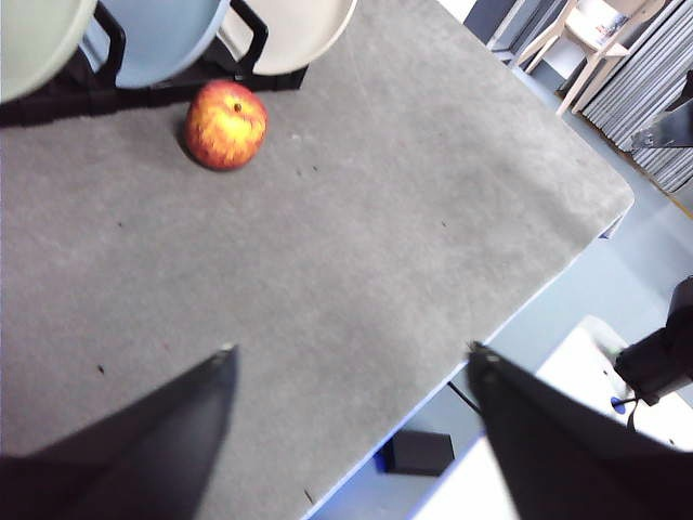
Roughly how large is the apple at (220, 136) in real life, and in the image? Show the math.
Actual size ≈ 7.8 cm
Endpoints: (211, 166), (239, 84)
Size in the image = √((239 - 211)² + (166 - 84)²) = 87 px
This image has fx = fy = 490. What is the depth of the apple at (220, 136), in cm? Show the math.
Depth = focal length · actual size / size in the image = 490 · 7.8 / 87 = 43.9 cm
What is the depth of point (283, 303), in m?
0.41
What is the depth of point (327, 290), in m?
0.44
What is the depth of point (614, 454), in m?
0.08
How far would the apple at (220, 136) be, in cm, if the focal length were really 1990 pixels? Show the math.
Depth = focal length · actual size / size in the image = 1990 · 7.8 / 87 = 178.4 cm
